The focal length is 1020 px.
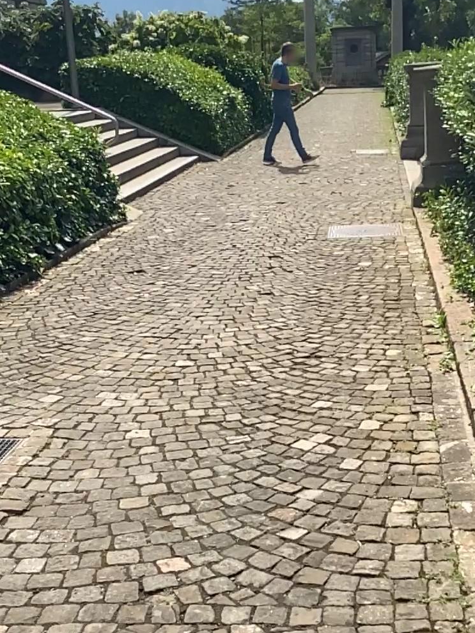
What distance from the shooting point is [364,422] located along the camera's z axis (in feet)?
13.5

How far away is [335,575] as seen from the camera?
116 inches

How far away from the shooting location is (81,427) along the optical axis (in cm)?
424

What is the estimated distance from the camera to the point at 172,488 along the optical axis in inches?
142

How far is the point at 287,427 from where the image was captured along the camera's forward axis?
13.6 ft

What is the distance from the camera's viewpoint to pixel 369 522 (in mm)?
3259

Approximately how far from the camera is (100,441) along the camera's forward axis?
4080 millimetres

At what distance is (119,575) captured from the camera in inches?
119

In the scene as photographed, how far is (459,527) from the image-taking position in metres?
3.15
